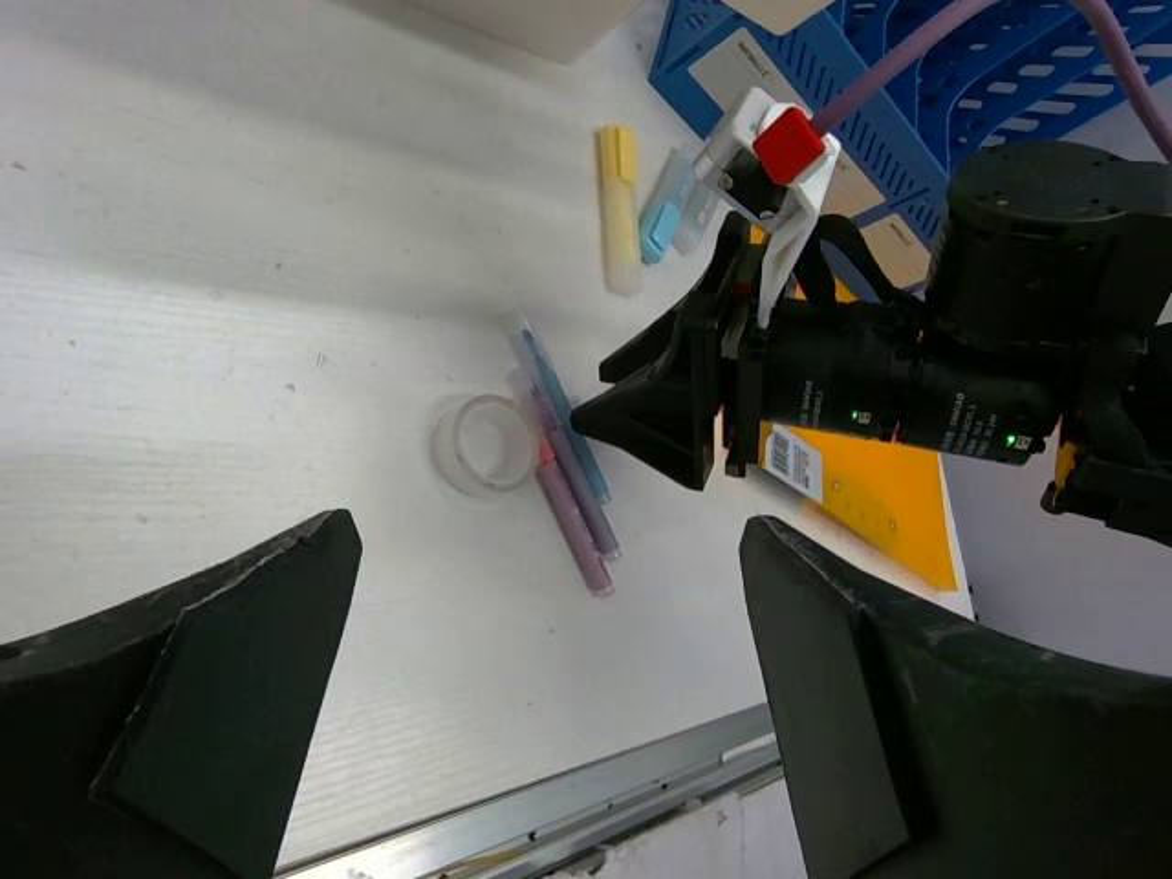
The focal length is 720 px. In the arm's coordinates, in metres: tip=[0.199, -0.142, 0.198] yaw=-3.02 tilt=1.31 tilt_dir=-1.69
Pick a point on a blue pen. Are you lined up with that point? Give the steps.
Blue pen: pixel (526, 347)
Where the gripper would land if lowered vertically: (245, 603)
Error right in the image: about 0.126 m
Error up in the image: about 0.149 m
Image right, in the arm's axes = (cos(yaw), sin(yaw)) = (cos(-3.02), sin(-3.02)) = (-0.993, -0.121)
Image up, in the arm's axes = (-sin(yaw), cos(yaw)) = (0.121, -0.993)
Move = error right * image right + error up * image up = 0.126 * (-0.993, -0.121) + 0.149 * (0.121, -0.993) = (-0.107, -0.163) m
New position = tip + move = (0.199, -0.142) + (-0.107, -0.163) = (0.092, -0.305) m
Length of the move = sqrt((-0.107)^2 + (-0.163)^2) = 0.195 m
Lined up (within 0.02 m)? 0.195 >= 0.02, so no
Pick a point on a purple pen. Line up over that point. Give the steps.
Purple pen: pixel (572, 522)
Where the gripper would land if lowered vertically: (245, 603)
Error right in the image: about 0.159 m
Error up in the image: about 0.054 m
Image right, in the arm's axes = (cos(yaw), sin(yaw)) = (cos(-3.02), sin(-3.02)) = (-0.993, -0.121)
Image up, in the arm's axes = (-sin(yaw), cos(yaw)) = (0.121, -0.993)
Move = error right * image right + error up * image up = 0.159 * (-0.993, -0.121) + 0.054 * (0.121, -0.993) = (-0.151, -0.073) m
New position = tip + move = (0.199, -0.142) + (-0.151, -0.073) = (0.048, -0.215) m
Length of the move = sqrt((-0.151)^2 + (-0.073)^2) = 0.168 m
Lined up already (within 0.02 m)? 0.168 >= 0.02, so no
